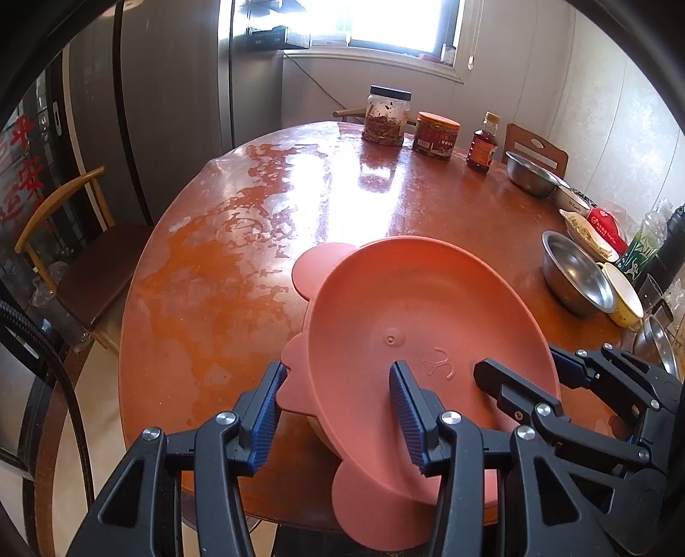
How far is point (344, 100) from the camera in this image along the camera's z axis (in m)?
1.075

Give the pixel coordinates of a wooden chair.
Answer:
[64, 240]

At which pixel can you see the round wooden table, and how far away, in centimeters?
(266,240), 25.0 centimeters

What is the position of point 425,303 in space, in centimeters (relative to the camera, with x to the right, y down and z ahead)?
(5.3, 0.3, 15.6)

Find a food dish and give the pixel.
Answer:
[587,232]

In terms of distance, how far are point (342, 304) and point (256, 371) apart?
7.6 centimetres

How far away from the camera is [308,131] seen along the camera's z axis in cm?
54.1

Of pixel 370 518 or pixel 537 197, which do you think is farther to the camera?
pixel 537 197

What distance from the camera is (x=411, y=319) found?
0.152 meters

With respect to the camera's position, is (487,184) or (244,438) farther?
(487,184)

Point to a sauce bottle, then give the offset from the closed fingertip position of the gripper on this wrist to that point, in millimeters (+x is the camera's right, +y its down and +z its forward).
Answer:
(484, 144), offset (325, -382, 319)

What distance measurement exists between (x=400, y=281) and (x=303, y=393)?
9.3cm

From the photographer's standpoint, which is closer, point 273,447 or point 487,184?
point 273,447

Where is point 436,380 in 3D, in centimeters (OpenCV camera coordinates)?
(5.4, 4.5, 13.4)

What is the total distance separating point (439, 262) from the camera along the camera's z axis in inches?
6.27

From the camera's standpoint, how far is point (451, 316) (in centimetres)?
15.3

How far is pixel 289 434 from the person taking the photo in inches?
5.54

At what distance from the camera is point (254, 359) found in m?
0.169

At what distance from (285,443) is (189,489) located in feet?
0.232

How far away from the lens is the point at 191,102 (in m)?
0.568

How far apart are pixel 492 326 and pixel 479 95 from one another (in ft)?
4.887
